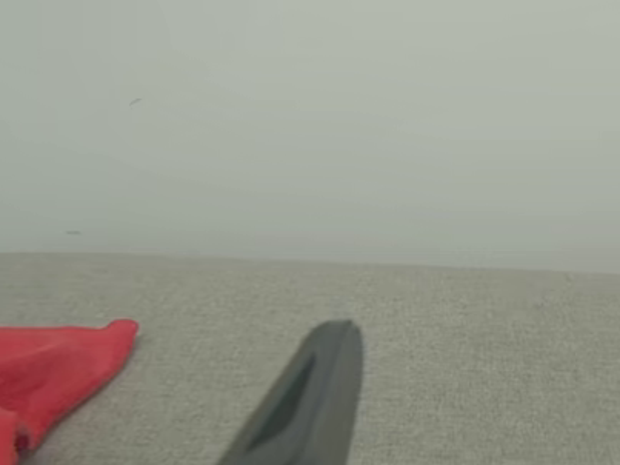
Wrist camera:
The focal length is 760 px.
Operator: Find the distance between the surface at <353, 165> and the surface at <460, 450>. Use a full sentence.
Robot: Taking depth into account, the surface at <353, 165> and the surface at <460, 450> are 13.3 in apart.
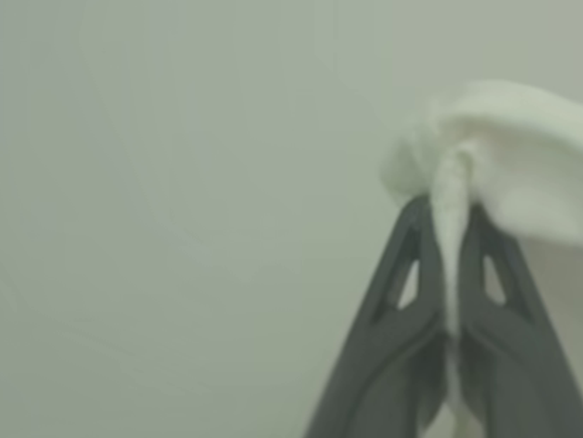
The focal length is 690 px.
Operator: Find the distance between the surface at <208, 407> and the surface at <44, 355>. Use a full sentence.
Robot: Taking depth into account, the surface at <208, 407> and the surface at <44, 355> are 2.4 in apart.
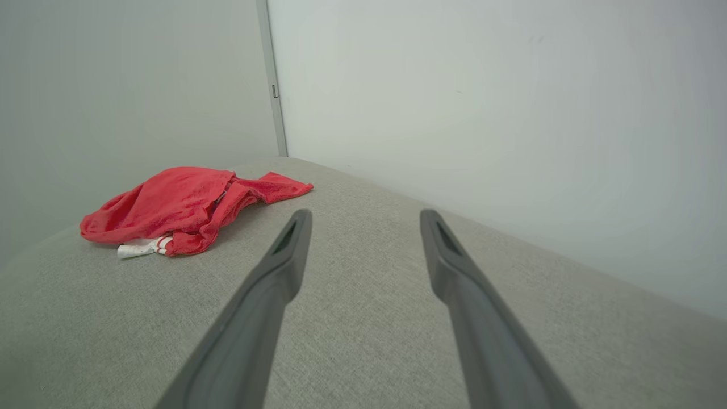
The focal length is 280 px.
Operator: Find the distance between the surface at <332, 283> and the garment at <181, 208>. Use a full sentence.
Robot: Taking depth into account, the surface at <332, 283> and the garment at <181, 208> are 8.4 in apart.
